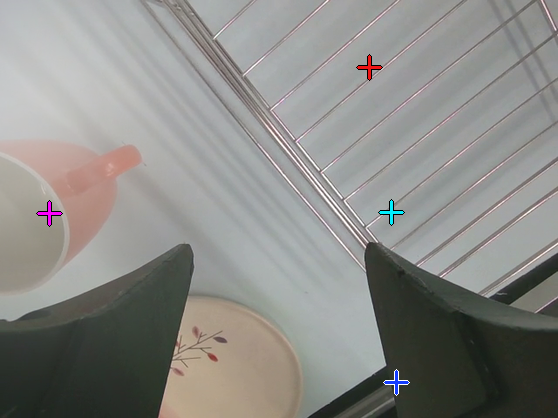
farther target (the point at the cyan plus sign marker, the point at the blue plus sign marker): the point at the cyan plus sign marker
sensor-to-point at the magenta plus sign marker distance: 26 cm
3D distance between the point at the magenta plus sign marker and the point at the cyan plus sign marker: 28 cm
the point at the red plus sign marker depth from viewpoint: 26 cm
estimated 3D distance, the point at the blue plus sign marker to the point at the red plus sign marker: 23 cm
